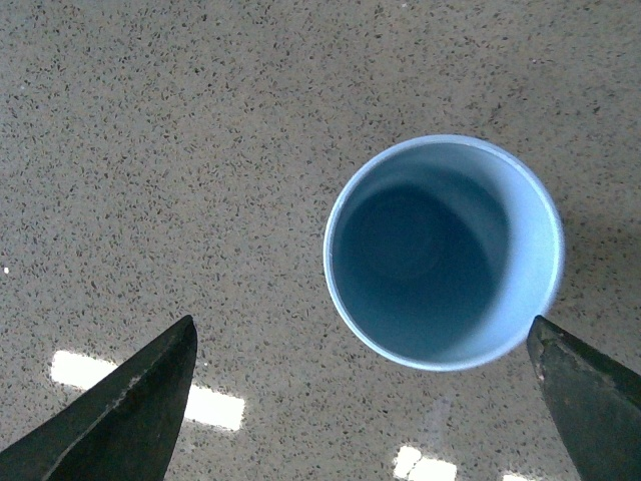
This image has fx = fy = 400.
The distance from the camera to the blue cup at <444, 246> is 228 millimeters.
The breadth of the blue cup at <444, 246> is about 75 millimeters.
